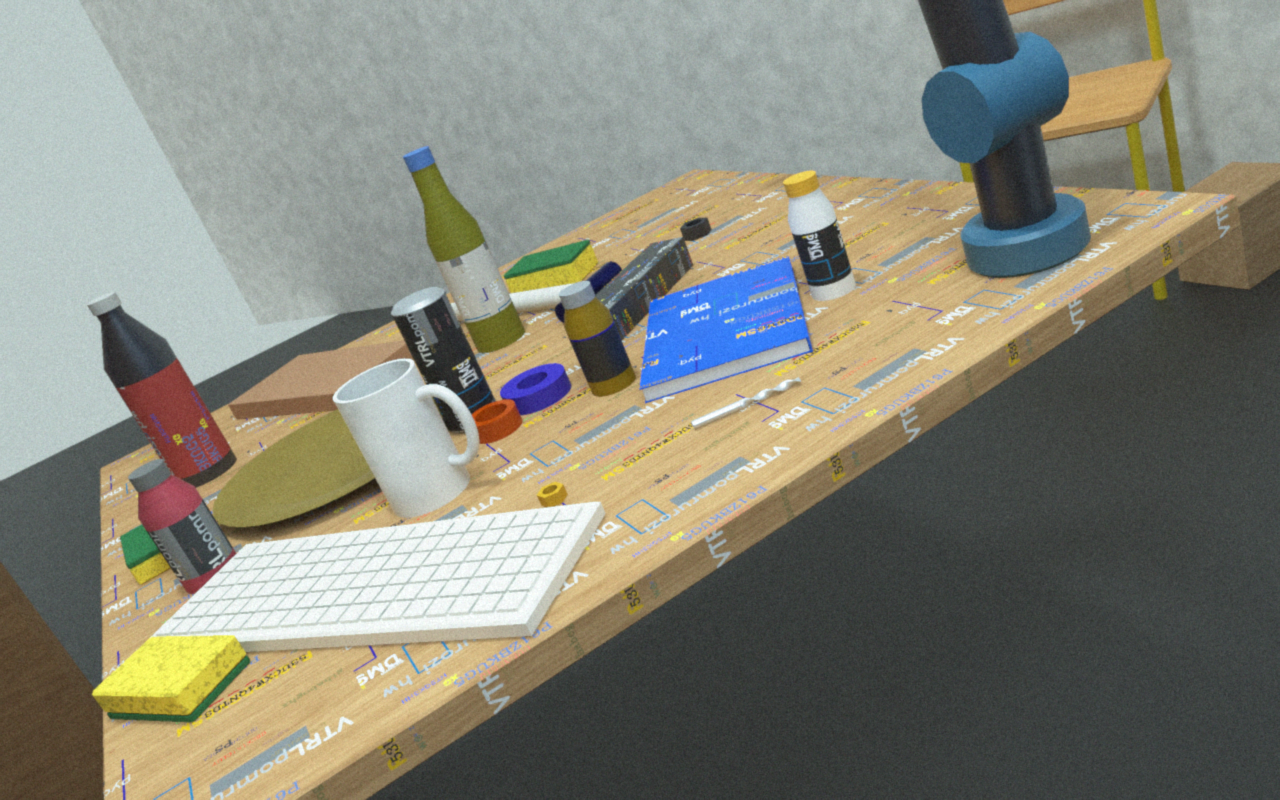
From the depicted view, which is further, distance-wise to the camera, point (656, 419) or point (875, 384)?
point (656, 419)

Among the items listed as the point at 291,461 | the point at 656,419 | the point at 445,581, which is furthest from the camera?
the point at 291,461

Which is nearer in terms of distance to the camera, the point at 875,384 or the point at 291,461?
the point at 875,384

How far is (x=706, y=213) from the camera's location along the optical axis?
137.8cm

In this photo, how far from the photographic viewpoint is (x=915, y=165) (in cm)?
334.7

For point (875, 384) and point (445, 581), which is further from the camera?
point (875, 384)

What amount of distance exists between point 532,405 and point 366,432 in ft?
0.598

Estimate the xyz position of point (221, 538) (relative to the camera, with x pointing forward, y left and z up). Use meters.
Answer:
(0.897, 0.359, -0.119)

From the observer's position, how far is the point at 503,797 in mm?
1771

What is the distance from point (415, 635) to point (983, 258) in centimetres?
54.5

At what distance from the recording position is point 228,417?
1.334m

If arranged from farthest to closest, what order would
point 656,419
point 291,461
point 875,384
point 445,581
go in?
point 291,461
point 656,419
point 875,384
point 445,581

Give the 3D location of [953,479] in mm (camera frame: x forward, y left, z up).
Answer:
(2123, -636, -161)

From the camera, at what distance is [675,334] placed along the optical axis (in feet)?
3.236

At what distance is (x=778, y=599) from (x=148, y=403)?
1236 millimetres

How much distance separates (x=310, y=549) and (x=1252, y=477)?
1.637 m

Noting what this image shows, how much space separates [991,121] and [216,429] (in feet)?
2.785

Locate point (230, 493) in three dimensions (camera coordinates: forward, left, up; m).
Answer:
(1.040, 0.407, -0.093)

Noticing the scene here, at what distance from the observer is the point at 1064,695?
1537 mm

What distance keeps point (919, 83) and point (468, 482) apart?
272.2 cm

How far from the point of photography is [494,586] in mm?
691

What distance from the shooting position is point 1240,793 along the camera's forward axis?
1304mm

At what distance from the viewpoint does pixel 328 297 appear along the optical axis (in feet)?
17.547
